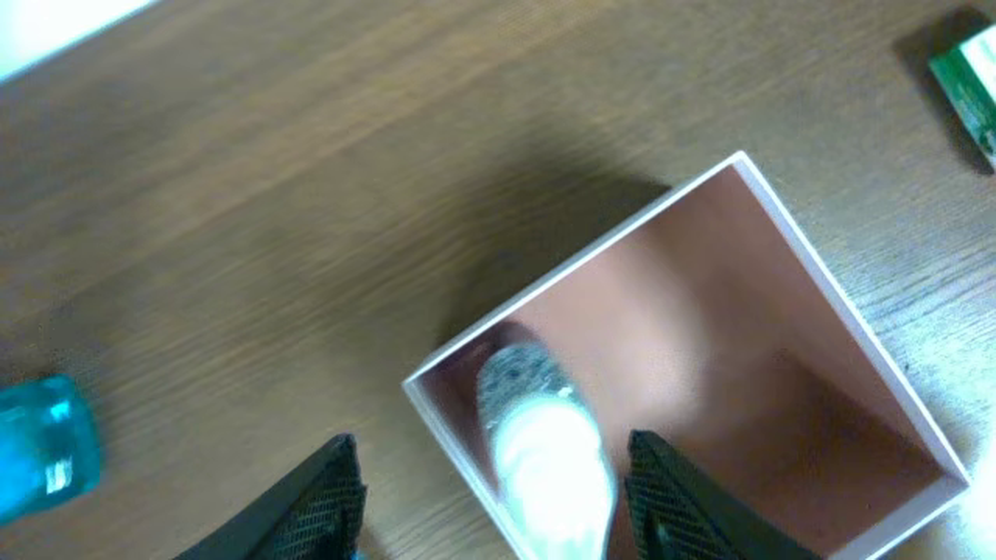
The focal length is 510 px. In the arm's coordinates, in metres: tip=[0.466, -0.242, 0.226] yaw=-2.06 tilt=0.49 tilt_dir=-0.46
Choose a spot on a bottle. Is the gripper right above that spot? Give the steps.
Bottle: at (50, 448)
Spot straight below the gripper: (502, 364)
Error right in the picture ≈ -0.265 m
Error up in the picture ≈ -0.060 m
Picture right, in the arm's axes = (cos(yaw), sin(yaw)) = (cos(-2.06), sin(-2.06)) = (-0.470, -0.883)
Picture up, in the arm's axes = (-sin(yaw), cos(yaw)) = (0.883, -0.470)
Move = error right × picture right + error up × picture up = -0.265 × (-0.470, -0.883) + (-0.060) × (0.883, -0.470) = (0.072, 0.262) m
Target = tip + move = (0.466, -0.242) + (0.072, 0.262) = (0.538, 0.020) m
Length of the move = √(0.072² + 0.262²) = 0.272 m
Lined up (within 0.02 m)? 0.272 ≥ 0.02, so no
